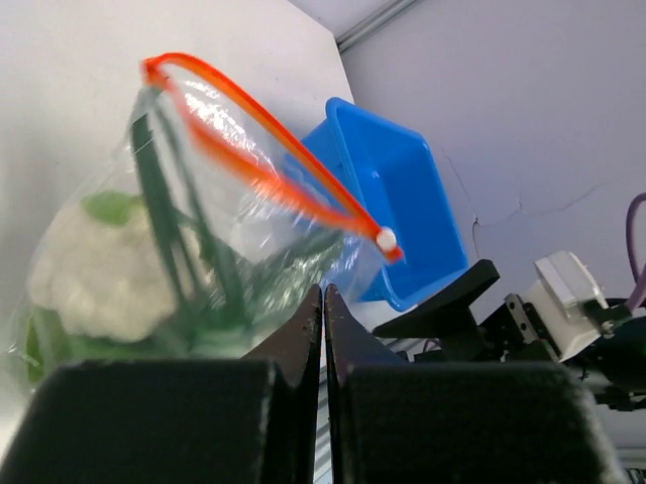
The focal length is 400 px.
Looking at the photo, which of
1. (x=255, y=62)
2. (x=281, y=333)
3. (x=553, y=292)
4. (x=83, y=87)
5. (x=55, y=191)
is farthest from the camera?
(x=255, y=62)

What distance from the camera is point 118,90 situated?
0.418 metres

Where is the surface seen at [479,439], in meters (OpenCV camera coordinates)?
(0.012, 0.015, 0.030)

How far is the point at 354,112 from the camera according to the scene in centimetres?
59.7

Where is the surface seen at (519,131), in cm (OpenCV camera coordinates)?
(39.3, -23.2, 79.8)

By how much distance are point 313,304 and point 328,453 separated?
0.060m

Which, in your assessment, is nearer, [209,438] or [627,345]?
[209,438]

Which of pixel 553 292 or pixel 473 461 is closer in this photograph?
pixel 473 461

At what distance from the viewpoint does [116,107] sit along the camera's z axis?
0.409m

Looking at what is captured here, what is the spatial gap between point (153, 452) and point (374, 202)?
0.822m

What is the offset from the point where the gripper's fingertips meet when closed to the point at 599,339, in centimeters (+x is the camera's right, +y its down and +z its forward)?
(21.5, 5.6, 15.7)

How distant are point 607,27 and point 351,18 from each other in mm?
526

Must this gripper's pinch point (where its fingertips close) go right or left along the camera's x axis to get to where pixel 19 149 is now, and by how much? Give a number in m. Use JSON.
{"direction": "left", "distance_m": 0.252}

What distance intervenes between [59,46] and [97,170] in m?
0.130

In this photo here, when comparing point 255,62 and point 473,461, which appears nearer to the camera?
point 473,461

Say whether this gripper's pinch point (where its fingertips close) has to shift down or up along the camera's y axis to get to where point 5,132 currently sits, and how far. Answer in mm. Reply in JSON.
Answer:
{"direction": "up", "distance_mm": 109}

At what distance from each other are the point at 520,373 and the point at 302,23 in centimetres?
93.9

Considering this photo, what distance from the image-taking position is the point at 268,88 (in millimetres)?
653

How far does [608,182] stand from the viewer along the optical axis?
0.714 metres

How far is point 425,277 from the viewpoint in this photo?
0.735 metres

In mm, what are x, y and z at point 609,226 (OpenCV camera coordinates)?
(518, -35, 716)

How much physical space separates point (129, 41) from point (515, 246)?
75.1 cm

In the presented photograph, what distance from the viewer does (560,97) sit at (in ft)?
2.473

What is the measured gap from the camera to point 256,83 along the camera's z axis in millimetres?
630

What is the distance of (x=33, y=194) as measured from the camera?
1.052 ft

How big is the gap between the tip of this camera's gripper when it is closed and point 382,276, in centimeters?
36.1

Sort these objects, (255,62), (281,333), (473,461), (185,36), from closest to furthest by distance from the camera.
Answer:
1. (473,461)
2. (281,333)
3. (185,36)
4. (255,62)
